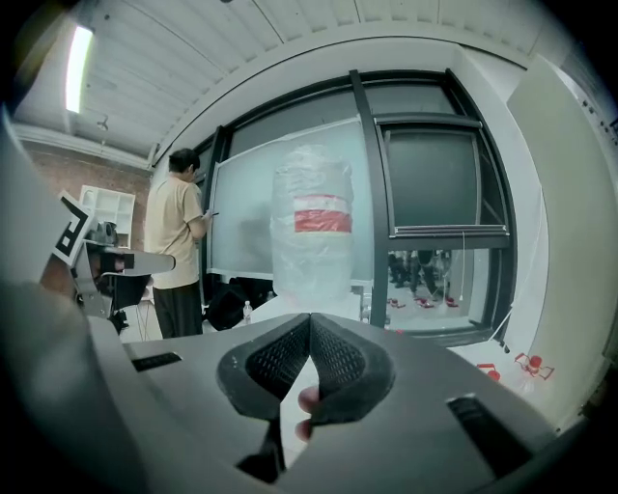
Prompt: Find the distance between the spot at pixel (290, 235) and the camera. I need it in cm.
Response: 38.1cm

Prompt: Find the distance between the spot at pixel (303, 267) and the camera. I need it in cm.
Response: 37.0cm

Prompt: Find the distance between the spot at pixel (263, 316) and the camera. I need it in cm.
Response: 37.2cm

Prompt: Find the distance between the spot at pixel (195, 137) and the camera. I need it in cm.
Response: 156.0cm

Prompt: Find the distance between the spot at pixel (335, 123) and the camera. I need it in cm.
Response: 97.2cm

